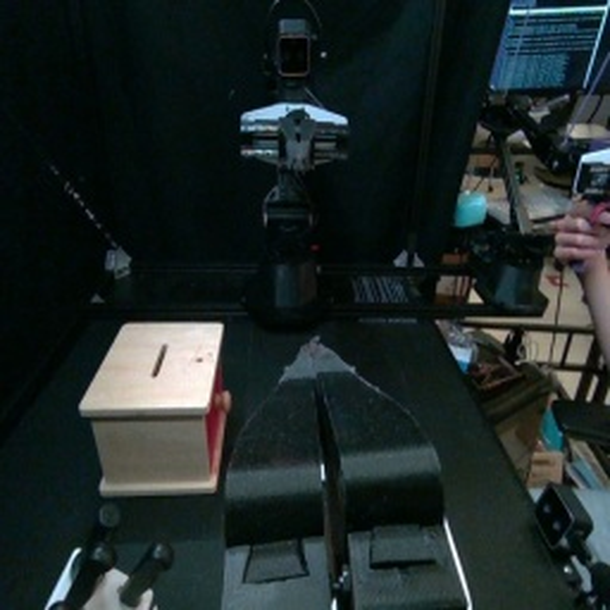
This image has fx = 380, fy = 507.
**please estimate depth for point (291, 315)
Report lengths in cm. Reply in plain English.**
Measured from the camera, point (291, 315) is 66.4 cm away.

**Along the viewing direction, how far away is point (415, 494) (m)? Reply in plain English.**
Point (415, 494) appears at a camera distance of 0.071 m.

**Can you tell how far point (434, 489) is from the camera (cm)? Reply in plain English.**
From the viewpoint of this photo, point (434, 489) is 7.1 cm away.

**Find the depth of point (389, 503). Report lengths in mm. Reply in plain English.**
Point (389, 503) appears at a camera distance of 71 mm.

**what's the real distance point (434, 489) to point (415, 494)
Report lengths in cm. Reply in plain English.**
As the crow flies, point (434, 489) to point (415, 494) is 0.4 cm.

